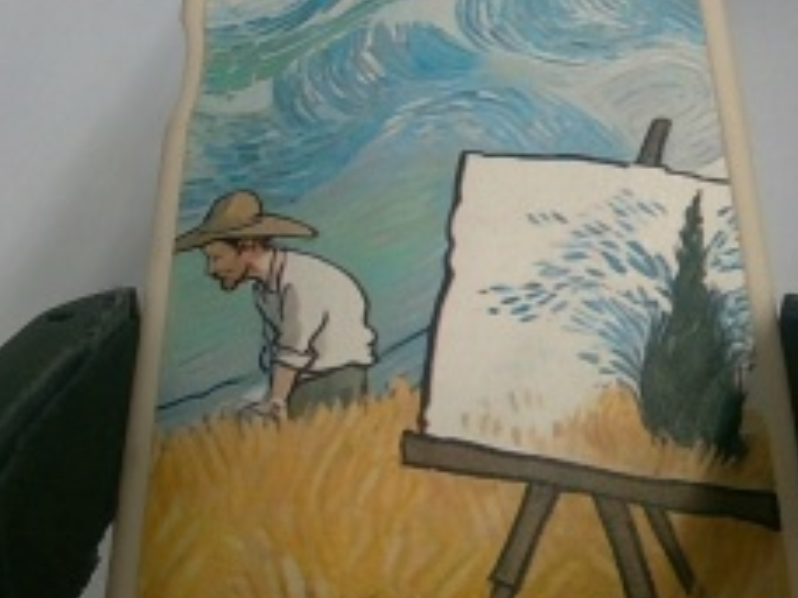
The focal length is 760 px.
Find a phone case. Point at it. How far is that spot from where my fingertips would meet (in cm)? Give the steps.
Where the fingertips would meet: pixel (453, 334), depth ≈ 11.4 cm
Phone case: pixel (463, 505), depth ≈ 7.5 cm
Forward = object depth - fingertip depth = 7.5 - 11.4 = -3.9 cm
Right of the fingertips ≈ -0.2 cm
Down from the fingertips ≈ 1.4 cm
Straight-line distance = √(forward² + right² + down²) = √((-3.9)² + (-0.2)² + 1.4²) = 4.1 cm
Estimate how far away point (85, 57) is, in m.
0.238
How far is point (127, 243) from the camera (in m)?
0.215
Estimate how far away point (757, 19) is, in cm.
26.5
